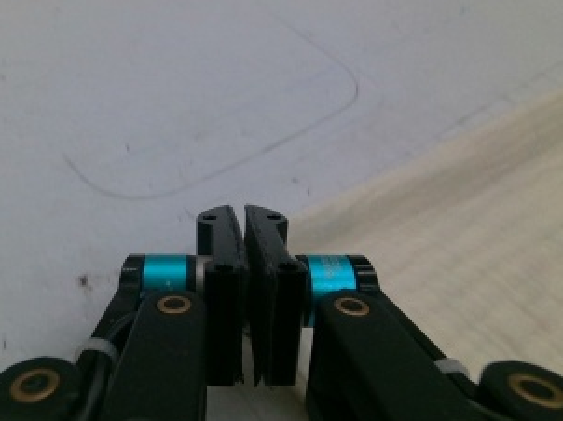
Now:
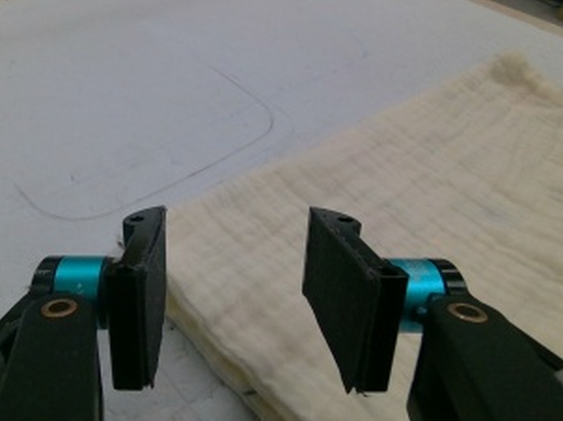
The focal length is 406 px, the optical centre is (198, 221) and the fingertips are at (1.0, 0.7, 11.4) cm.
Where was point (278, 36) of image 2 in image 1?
out of view
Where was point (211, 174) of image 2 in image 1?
[290, 149]
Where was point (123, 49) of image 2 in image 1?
out of view
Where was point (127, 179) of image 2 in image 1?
[191, 152]
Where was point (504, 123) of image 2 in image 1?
out of view
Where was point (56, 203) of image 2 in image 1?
[110, 178]
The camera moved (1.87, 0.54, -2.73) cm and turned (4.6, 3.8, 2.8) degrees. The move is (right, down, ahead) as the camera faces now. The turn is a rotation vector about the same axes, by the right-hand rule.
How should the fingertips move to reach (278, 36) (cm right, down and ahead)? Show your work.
In image 1: out of view, so can't triangulate
Depth ≈ 30.7 cm
Right of the camera = (x - centre x) · depth / focal length = (278 - 198) · 30.7 / 406 = 6.0 cm
Down from the camera = (y - centre y) · depth / focal length = (36 - 221) · 30.7 / 406 = -14.0 cm
Offset = (right, down, depth) - fingertips = (6.0, -14.0, 30.7) - (1.0, 0.7, 11.4) = (5.0, -14.7, 19.3) cm
If I closed now, would that point be between the fingertips? no
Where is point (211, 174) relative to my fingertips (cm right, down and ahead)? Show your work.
In image 1: (290, 149)
Lens distortion: small
Without the rotation = (290, 149) rotated by (-4.6, -3.8, -2.8) degrees = (258, 179)
Disparity in x = 258 - 211 = 47 px
Pixels from centre = 258 - 198 = 60 px
Depth = (focal length · move right - pixels from centre · move ahead) / disparity = (406 · 1.87 - 60 · (-2.73)) / 47 = (759.22 - (-163.8)) / 47 = 923.02 / 47 = 19.6 cm
Right of the camera = (x - centre x) · depth / focal length = (211 - 198) · 19.6 / 406 = 0.6 cm
Down from the camera = (y - centre y) · depth / focal length = (174 - 221) · 19.6 / 406 = -2.3 cm
Offset = (right, down, depth) - fingertips = (0.6, -2.3, 19.6) - (1.0, 0.7, 11.4) = (-0.4, -3.0, 8.2) cm
If I closed now, would that point be between the fingertips? no
